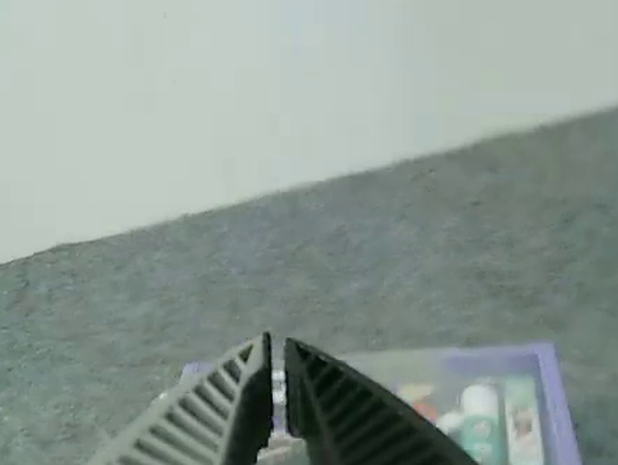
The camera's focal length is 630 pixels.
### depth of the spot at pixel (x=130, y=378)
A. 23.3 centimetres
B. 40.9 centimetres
B

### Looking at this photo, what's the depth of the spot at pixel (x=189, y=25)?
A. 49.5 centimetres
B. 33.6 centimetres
A

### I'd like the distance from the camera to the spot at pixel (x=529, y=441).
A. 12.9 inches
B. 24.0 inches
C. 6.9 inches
A

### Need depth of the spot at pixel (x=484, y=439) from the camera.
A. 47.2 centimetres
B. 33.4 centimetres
B

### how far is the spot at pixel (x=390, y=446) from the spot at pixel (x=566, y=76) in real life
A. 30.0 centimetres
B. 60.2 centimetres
B

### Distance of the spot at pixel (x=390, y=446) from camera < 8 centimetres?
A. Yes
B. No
B

